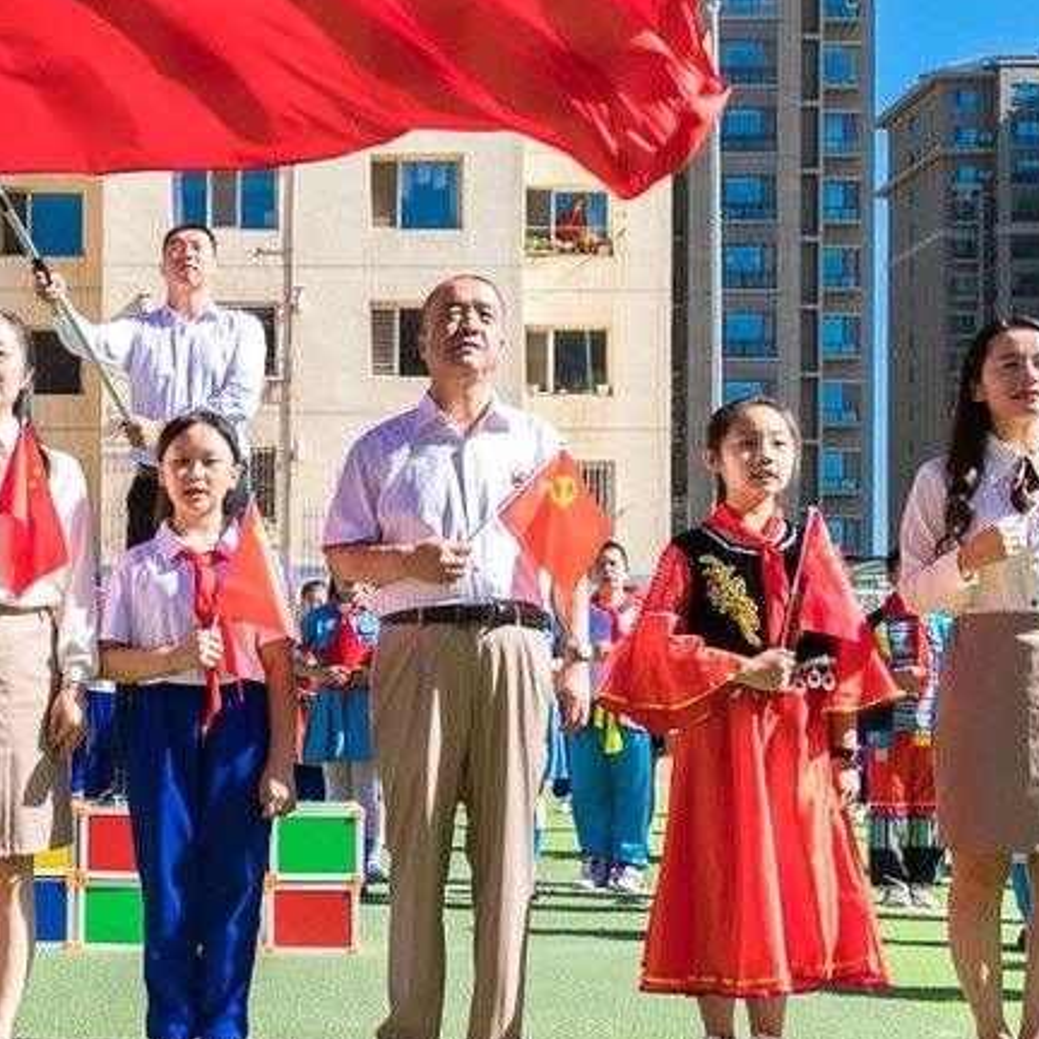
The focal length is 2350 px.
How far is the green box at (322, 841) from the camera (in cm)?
939.1
